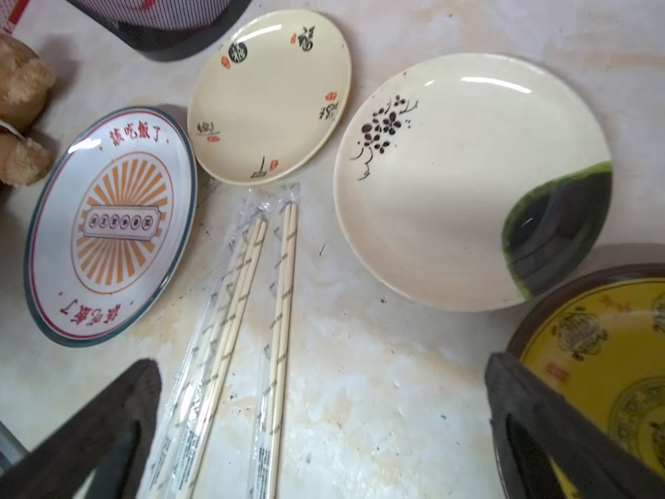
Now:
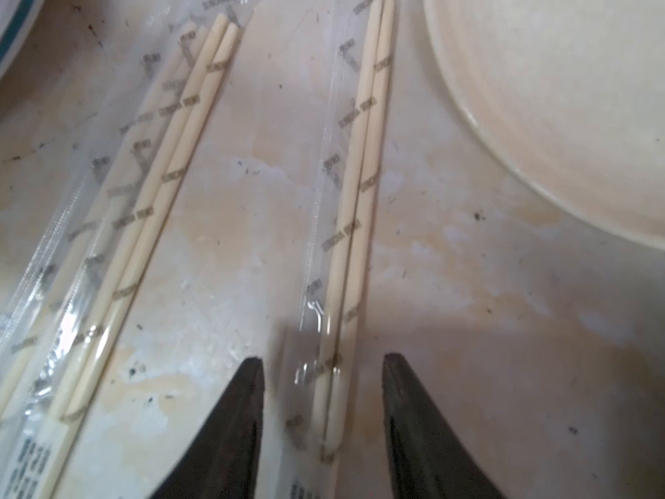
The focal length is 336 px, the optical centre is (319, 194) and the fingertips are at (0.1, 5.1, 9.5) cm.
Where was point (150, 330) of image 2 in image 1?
[238, 375]
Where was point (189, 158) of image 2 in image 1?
[249, 289]
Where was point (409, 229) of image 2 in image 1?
[350, 311]
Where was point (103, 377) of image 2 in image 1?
[219, 401]
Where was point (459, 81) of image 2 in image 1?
[353, 237]
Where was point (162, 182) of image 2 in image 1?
[238, 301]
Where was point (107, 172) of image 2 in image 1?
[216, 299]
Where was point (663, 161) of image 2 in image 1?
[468, 260]
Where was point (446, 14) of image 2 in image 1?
[346, 207]
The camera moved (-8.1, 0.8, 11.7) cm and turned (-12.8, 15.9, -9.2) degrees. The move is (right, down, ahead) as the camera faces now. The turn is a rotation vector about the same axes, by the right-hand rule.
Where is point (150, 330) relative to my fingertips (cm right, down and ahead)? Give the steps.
Match in image 1: (238, 375)
Lens distortion: small, but non-square pixels can throw off triangulation
Depth ≈ 11.0 cm
Right of the camera ≈ -5.5 cm
Down from the camera ≈ 4.2 cm
Offset = (right, down, depth) - fingertips = (-5.5, 4.2, 11.0) - (0.1, 5.1, 9.5) = (-5.6, -0.9, 1.5) cm
Between the fingers? no
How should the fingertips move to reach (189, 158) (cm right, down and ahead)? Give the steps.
Match in image 1: (249, 289)
Lens distortion: small
Corrected for the turn = (249, 289) rotated by (12.8, -15.9, 9.2) degrees = (138, 196)
Shift in x = 138 - 189 = -51 px
Pixels from centre = 138 - 319 = -181 px
Depth = (focal length · move right - pixels from centre · move ahead) / shift = (336 · (-8.1) - (-181) · 11.7) / (-51) = (-2721.6 - (-2117.7)) / (-51) = -603.9 / (-51) = 11.8 cm
Right of the camera = (x - centre x) · depth / focal length = (189 - 319) · 11.8 / 336 = -4.6 cm
Down from the camera = (y - centre y) · depth / focal length = (158 - 194) · 11.8 / 336 = -1.3 cm
Offset = (right, down, depth) - fingertips = (-4.6, -1.3, 11.8) - (0.1, 5.1, 9.5) = (-4.7, -6.4, 2.3) cm
Between the fingers? no
